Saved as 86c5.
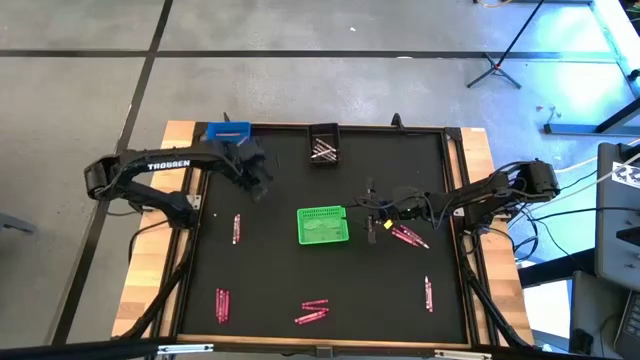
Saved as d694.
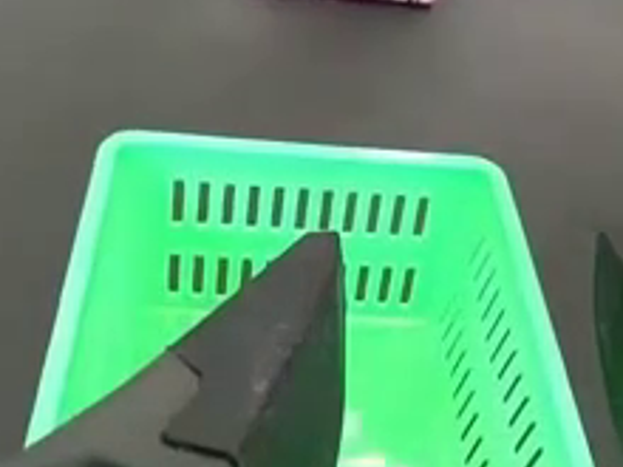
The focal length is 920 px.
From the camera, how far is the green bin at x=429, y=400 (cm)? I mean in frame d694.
26.7 centimeters.
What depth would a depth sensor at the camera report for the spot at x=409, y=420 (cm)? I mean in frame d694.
26.2 centimeters.
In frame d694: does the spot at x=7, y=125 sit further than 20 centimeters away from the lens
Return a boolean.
True
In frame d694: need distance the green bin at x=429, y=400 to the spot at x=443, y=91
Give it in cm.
16.8 centimeters.
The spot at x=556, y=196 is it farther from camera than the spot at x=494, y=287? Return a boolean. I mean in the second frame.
True
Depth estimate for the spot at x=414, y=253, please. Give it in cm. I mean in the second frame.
27.1 centimeters.
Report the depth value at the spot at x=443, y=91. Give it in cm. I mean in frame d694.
39.3 centimeters.
